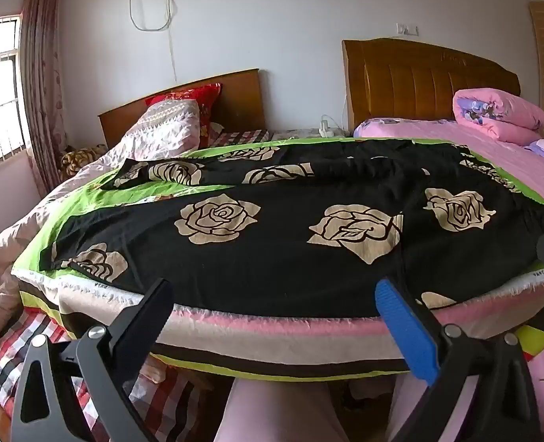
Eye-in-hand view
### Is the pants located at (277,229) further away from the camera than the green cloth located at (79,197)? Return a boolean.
False

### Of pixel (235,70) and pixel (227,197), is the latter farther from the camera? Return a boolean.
False

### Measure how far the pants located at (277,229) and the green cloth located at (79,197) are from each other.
539 mm

